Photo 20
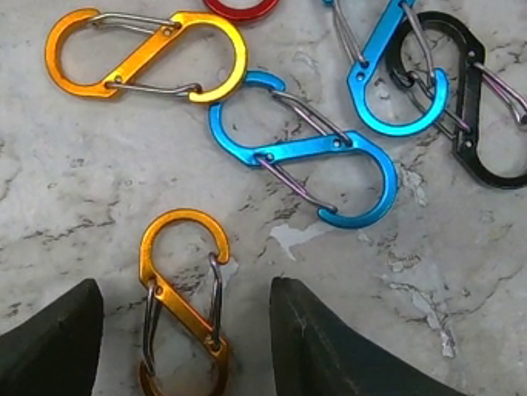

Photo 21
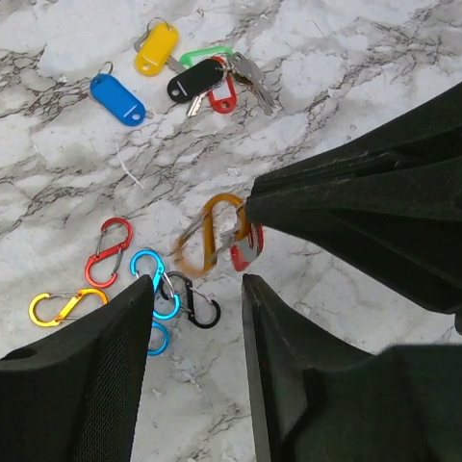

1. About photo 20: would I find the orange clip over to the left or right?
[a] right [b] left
b
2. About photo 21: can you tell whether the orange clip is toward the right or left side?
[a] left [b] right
a
